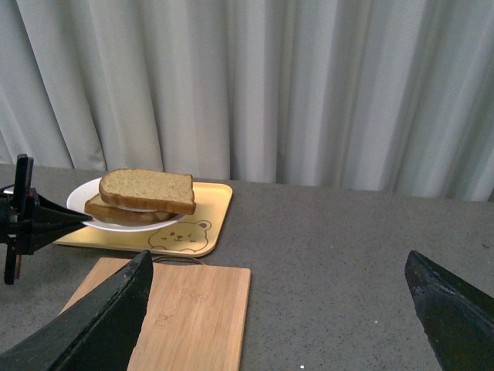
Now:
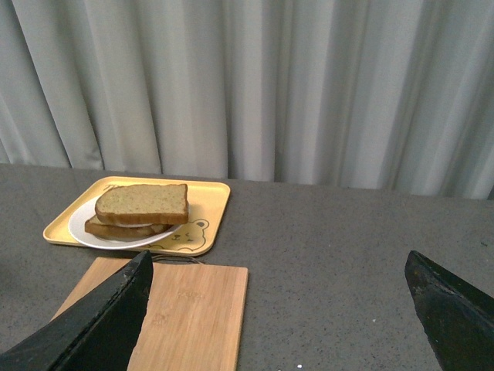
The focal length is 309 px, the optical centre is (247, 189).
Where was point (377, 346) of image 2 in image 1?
[379, 347]
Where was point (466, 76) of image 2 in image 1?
[468, 78]
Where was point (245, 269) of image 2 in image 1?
[248, 270]
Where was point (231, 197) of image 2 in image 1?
[233, 198]
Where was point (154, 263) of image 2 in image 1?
[156, 264]
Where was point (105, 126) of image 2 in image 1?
[108, 127]
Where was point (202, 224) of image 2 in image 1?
[204, 225]
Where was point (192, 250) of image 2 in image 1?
[195, 251]
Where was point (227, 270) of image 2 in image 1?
[229, 271]
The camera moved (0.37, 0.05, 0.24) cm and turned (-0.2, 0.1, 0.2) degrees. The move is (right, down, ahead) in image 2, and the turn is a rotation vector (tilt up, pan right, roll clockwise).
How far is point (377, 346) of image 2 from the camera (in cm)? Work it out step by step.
In image 1: (379, 347)
Lens distortion: small
Corrected for the turn = (379, 347) rotated by (0.2, -0.1, -0.2) degrees = (379, 345)
Shift in x = 379 - 377 = 2 px, too small to triangulate
Depth ≈ 36.5 cm
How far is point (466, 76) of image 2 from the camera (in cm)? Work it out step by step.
In image 1: (468, 78)
Lens distortion: small
Corrected for the turn = (468, 78) rotated by (0.2, -0.1, -0.2) degrees = (467, 76)
Shift in x = 467 - 466 = 1 px, too small to triangulate
Depth ≈ 54.6 cm
